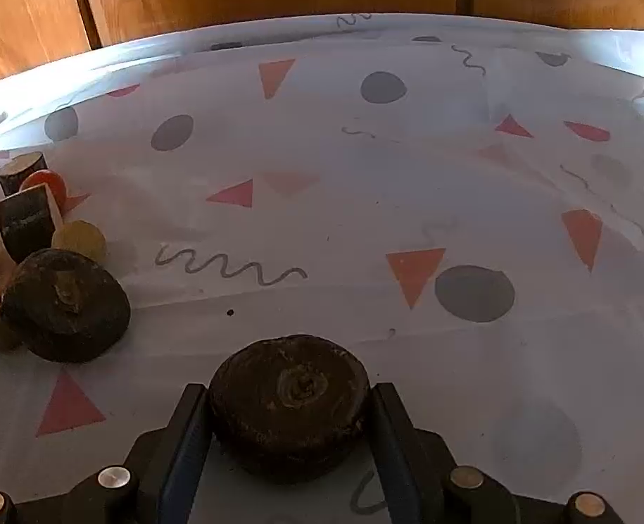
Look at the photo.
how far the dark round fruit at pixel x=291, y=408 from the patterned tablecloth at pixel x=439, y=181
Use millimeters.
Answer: 146 millimeters
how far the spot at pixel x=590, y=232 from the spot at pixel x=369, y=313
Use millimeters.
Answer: 118 millimeters
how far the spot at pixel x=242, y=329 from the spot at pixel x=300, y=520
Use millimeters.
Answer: 69 millimeters
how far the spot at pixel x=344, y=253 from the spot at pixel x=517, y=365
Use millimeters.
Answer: 80 millimeters
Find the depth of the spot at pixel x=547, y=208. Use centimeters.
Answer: Maybe 19.0 centimeters.
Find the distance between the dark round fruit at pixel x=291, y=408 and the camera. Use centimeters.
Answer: Looks like 10.2 centimeters.
